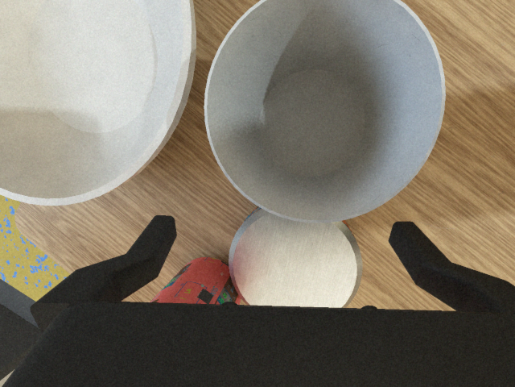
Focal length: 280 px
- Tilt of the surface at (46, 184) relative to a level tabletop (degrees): 63
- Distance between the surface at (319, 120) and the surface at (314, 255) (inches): 3
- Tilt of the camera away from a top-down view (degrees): 14
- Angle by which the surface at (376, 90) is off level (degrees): 86
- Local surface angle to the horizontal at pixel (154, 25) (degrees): 31
